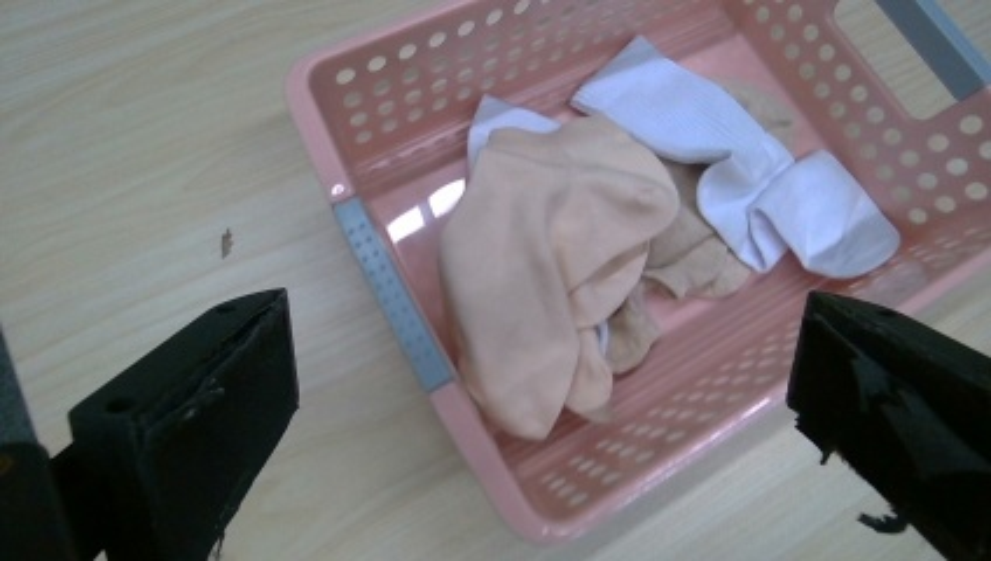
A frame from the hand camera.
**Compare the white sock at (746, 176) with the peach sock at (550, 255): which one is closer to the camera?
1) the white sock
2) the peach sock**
2

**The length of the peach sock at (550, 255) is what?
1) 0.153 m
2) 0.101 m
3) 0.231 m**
1

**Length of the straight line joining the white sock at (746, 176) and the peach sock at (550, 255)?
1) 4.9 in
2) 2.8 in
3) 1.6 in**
1

